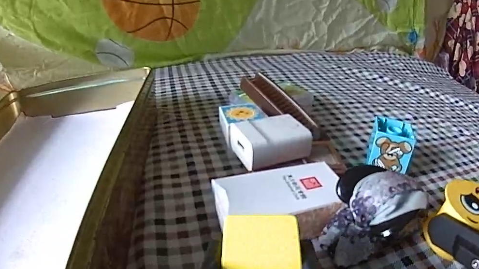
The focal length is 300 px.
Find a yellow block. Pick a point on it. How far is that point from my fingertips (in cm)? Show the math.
Where the fingertips would meet: at (259, 251), depth ≈ 13.1 cm
Yellow block: at (262, 246), depth ≈ 10.4 cm
Ahead = object depth − fingertip depth = 10.4 − 13.1 = -2.7 cm
Right of the fingertips ≈ 0.1 cm
Down from the fingertips ≈ -0.9 cm
Straight-line distance = √(ahead² + right² + down²) = √((-2.7)² + 0.1² + (-0.9)²) = 2.8 cm
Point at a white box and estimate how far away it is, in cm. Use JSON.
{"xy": [302, 191], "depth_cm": 16.8}
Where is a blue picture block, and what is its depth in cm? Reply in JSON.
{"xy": [393, 141], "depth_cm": 19.8}
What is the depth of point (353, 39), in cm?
54.7
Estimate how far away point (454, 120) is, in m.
0.34
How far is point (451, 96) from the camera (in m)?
0.40
